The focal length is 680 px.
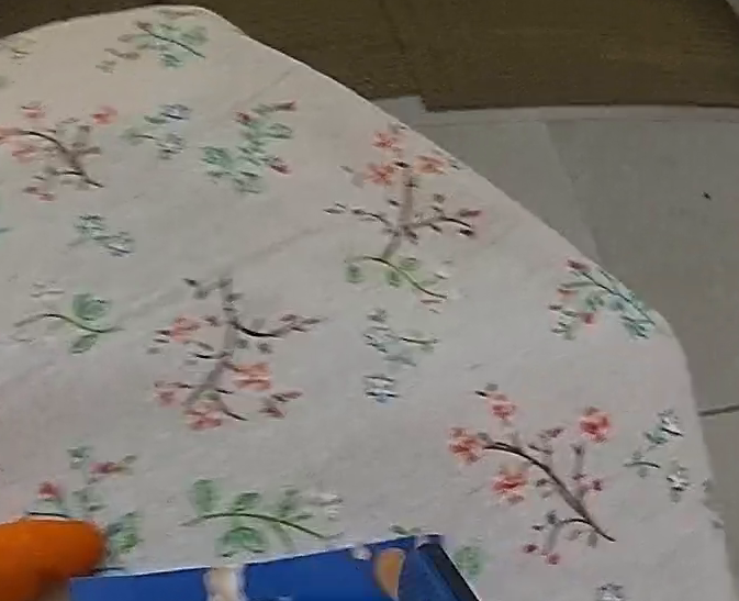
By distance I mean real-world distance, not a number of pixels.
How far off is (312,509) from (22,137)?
18.9 cm

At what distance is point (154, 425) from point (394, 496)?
77 mm

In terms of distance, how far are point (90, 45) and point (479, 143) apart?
0.395 metres

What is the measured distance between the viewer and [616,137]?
2.032ft

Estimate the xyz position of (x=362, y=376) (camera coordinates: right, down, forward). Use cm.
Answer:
(-0.2, 2.3, 21.2)

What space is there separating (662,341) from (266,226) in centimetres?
15.0

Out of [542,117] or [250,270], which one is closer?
[250,270]

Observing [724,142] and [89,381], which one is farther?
[724,142]

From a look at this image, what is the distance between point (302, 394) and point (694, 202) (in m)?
0.524

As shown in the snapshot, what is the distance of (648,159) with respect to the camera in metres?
0.610

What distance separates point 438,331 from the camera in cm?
22.5

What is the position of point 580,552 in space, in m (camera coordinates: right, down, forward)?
(0.067, 0.071, 0.188)

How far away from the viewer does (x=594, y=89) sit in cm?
64.9

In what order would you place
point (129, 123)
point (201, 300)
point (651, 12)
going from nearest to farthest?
point (201, 300)
point (129, 123)
point (651, 12)

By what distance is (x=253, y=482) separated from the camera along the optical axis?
194 millimetres

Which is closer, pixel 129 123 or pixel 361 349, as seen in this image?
pixel 361 349

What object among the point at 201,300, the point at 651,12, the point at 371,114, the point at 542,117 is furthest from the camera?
the point at 651,12

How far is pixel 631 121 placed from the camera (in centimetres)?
63.3

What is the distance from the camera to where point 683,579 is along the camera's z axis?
0.185 meters

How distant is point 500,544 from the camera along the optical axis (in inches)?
7.42

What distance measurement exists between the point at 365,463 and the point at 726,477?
406 mm

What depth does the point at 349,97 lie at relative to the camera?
28.0 cm

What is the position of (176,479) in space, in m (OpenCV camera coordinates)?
(-0.057, 0.054, 0.193)
